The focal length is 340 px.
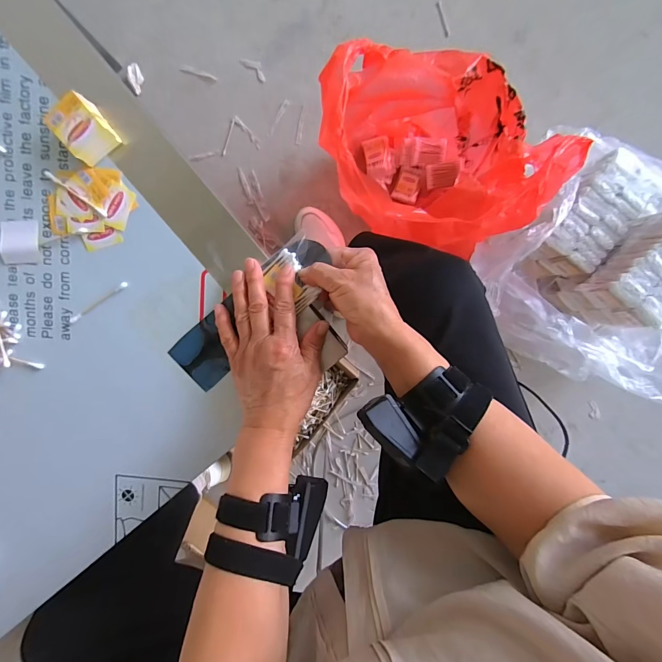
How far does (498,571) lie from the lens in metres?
0.282

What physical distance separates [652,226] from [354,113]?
55.8cm

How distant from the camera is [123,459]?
0.388 meters

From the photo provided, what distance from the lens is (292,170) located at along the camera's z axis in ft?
2.570

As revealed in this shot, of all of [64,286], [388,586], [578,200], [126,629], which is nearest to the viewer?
[388,586]

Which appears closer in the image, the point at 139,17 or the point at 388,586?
the point at 388,586

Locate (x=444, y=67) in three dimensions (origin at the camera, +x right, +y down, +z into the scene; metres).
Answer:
(0.175, -0.407, 0.530)

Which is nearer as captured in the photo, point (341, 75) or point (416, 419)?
point (416, 419)

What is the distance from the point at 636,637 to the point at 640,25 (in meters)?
1.098

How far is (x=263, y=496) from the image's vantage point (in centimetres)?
29.1

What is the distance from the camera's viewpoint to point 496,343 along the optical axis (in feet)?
1.131

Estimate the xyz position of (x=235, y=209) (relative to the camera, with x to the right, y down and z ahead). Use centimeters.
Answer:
(-21.8, -27.7, 78.6)

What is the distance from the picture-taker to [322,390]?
773 millimetres

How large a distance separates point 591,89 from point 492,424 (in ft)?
2.993

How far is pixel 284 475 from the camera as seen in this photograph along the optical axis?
306mm

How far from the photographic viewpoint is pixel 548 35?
75.1cm

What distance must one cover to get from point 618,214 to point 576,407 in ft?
1.437

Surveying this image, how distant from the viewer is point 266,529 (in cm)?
28.1

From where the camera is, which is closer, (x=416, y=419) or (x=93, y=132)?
(x=416, y=419)

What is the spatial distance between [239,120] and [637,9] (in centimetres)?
87.6

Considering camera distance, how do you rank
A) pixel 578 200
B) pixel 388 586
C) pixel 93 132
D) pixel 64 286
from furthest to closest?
pixel 578 200
pixel 64 286
pixel 93 132
pixel 388 586

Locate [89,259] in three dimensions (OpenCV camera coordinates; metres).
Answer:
(-0.251, -0.075, 0.358)

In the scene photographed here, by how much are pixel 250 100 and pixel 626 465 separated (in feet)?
3.984
